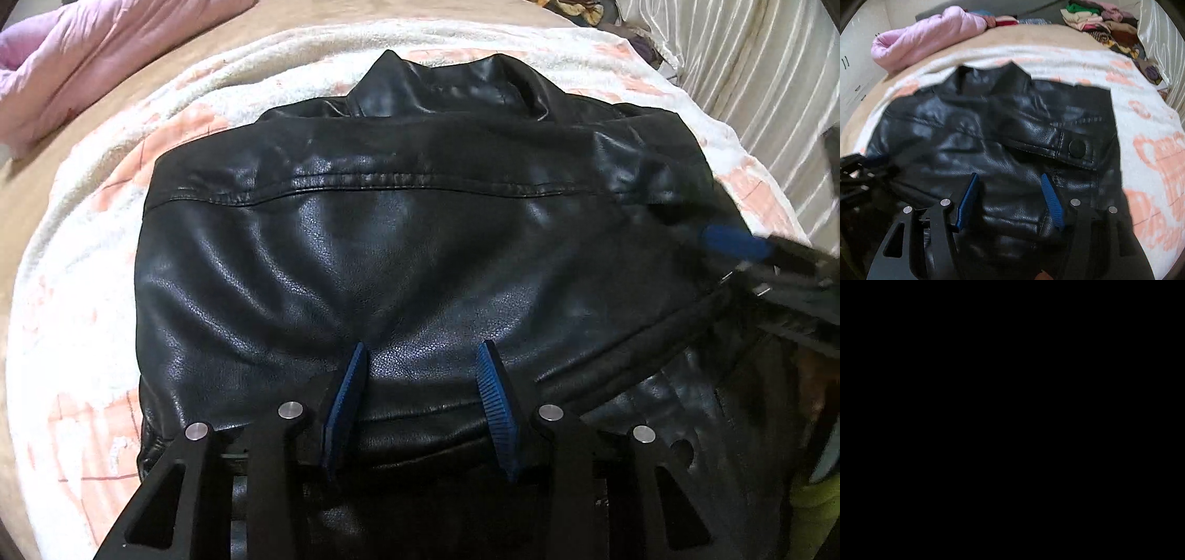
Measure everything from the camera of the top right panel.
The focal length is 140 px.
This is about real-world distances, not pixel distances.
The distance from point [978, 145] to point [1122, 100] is 0.282 meters.
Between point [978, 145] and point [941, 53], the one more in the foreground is point [978, 145].
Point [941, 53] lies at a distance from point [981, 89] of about 0.660 meters.
